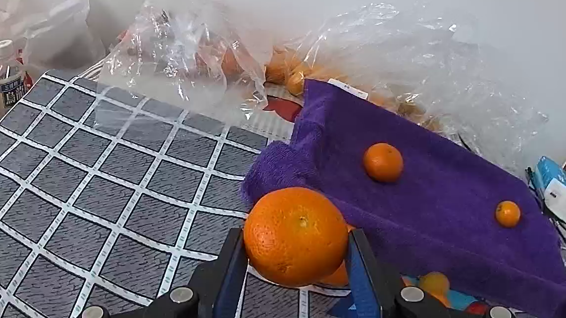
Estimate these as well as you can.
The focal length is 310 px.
The orange @ [293, 232] less wide than 5 cm?
yep
Farther one, the purple towel or the orange @ [293, 232]? Reply in plain English.
That's the purple towel.
